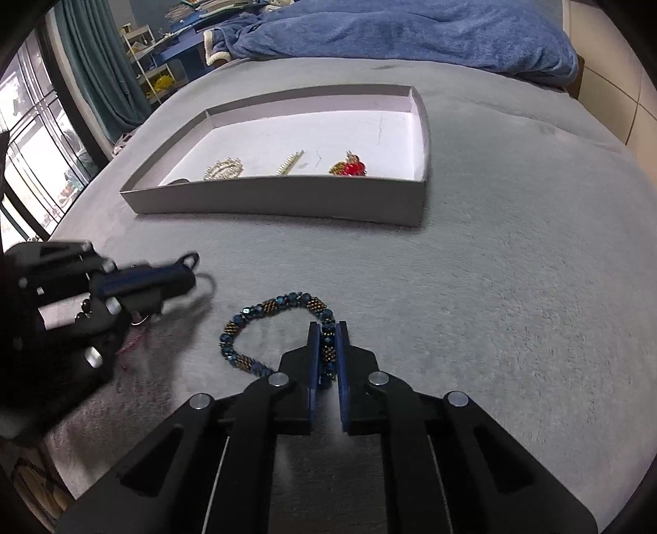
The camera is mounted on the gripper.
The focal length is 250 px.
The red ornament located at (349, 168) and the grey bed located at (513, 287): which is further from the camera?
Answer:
the red ornament
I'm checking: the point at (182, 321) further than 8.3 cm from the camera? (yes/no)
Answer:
yes
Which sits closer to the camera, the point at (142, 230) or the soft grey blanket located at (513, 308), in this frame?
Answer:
the soft grey blanket located at (513, 308)
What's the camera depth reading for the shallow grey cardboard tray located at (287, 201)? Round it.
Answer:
16 cm
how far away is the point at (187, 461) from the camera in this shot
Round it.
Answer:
4 cm
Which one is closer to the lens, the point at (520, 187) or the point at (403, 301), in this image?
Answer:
the point at (403, 301)
